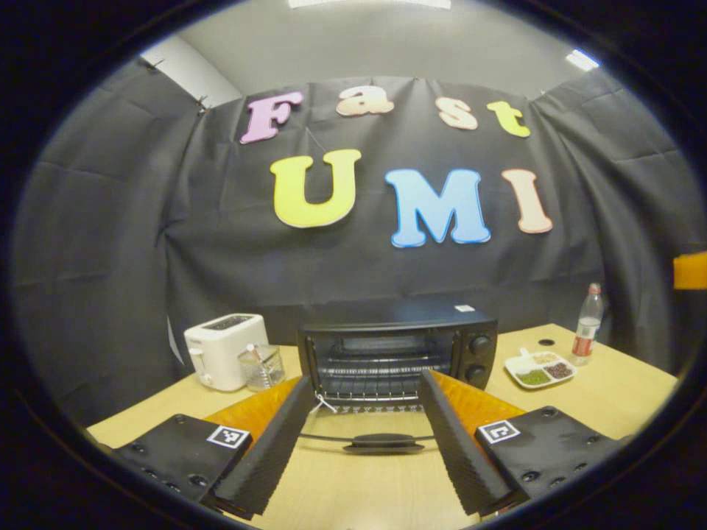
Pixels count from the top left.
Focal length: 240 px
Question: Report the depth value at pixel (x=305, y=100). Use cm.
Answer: It's 92.7 cm away.

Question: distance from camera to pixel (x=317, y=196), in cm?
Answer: About 84.6 cm from the camera.

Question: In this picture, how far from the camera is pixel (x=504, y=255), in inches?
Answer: Somewhere near 29.0 in.

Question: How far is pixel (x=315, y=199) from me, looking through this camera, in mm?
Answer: Approximately 845 mm.

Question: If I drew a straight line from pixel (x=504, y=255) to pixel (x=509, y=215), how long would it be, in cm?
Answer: Around 18.5 cm.

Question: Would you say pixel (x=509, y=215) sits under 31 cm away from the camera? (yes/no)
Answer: No

